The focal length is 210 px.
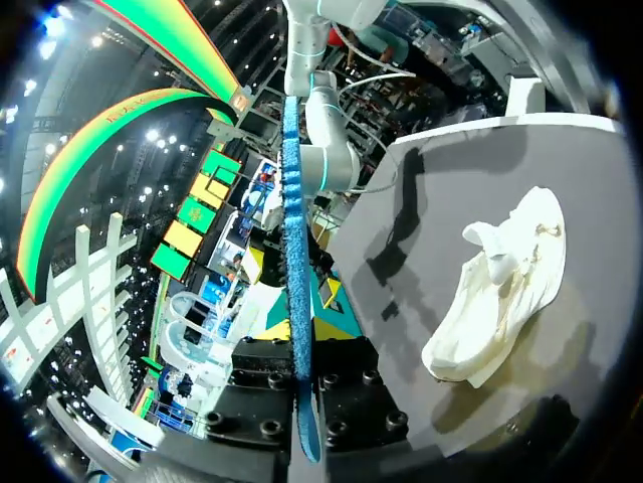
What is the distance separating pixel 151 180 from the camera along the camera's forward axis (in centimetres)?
441.6

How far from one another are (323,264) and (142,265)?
8095mm

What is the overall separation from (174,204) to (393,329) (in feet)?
25.126

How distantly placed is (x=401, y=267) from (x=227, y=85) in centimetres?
599.9

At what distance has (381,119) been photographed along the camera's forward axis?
219.4 centimetres

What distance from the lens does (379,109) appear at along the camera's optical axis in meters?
2.214

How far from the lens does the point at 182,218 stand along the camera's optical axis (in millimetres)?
5852

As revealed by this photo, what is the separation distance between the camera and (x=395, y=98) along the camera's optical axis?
231.0 cm

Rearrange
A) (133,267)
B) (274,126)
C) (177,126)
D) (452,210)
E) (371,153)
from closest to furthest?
(452,210) → (274,126) → (371,153) → (177,126) → (133,267)

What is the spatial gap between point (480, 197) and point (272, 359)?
453 millimetres

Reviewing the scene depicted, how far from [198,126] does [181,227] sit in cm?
324.0

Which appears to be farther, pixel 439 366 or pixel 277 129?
pixel 277 129

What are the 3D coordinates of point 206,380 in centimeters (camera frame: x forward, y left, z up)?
(449.0, 307.2, -396.0)

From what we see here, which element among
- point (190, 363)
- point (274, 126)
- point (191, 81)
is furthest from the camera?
point (190, 363)

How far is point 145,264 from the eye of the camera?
5.716 metres

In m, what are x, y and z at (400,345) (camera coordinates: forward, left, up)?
(0.352, -0.165, -0.202)

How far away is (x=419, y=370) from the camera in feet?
0.914

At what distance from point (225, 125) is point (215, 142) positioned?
2.034 ft

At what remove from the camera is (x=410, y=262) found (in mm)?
456

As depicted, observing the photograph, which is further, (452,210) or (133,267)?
(133,267)

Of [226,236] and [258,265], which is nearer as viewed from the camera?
[258,265]

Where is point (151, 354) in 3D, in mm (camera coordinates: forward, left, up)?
(5131, 5909, -4102)

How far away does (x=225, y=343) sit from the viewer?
4.869 metres
